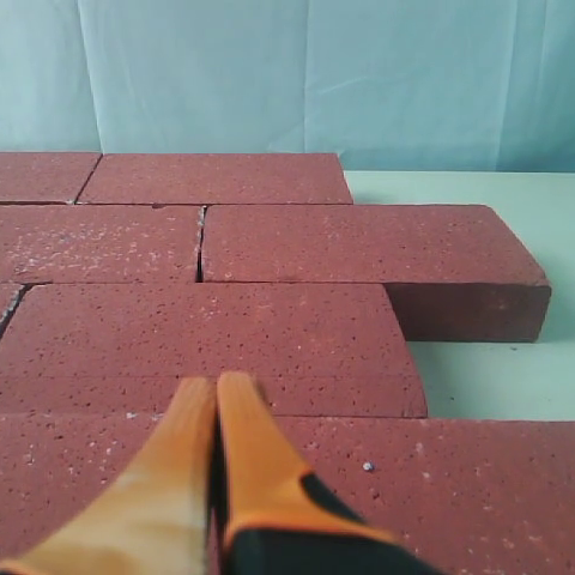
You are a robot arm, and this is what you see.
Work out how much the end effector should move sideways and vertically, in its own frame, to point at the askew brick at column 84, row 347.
Aligning the claw with the askew brick at column 84, row 347 in the gripper's frame takes 7.7 centimeters left and 9.4 centimeters down.
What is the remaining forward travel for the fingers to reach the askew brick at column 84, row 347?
Ignoring sideways offset, the askew brick at column 84, row 347 is ahead of the fingertips along the approach axis by 20.2 centimeters.
